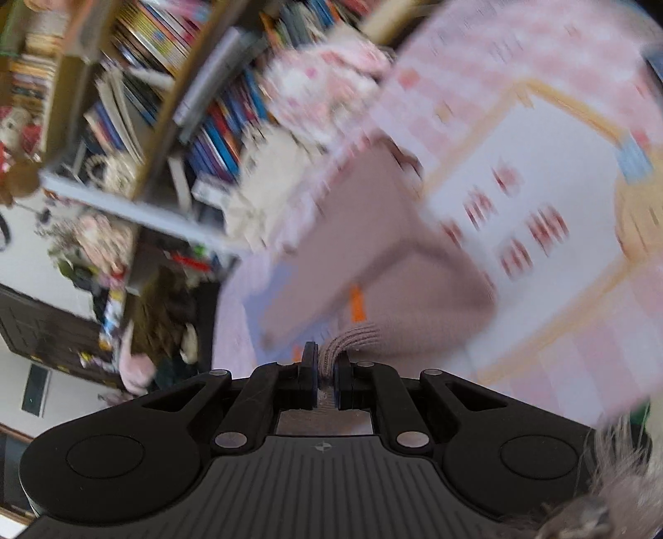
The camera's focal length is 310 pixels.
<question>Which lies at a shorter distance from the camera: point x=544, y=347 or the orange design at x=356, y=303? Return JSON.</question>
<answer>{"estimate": "point x=544, y=347"}</answer>
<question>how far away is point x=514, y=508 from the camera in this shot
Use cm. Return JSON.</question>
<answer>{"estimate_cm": 3.2}</answer>
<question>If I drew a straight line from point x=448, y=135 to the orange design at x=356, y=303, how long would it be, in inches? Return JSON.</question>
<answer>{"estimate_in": 8.4}</answer>
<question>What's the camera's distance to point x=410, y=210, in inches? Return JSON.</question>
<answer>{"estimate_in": 11.7}</answer>
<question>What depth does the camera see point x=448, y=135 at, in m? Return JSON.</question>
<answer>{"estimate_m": 0.296}</answer>
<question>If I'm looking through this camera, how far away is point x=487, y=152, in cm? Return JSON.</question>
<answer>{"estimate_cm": 24.6}</answer>
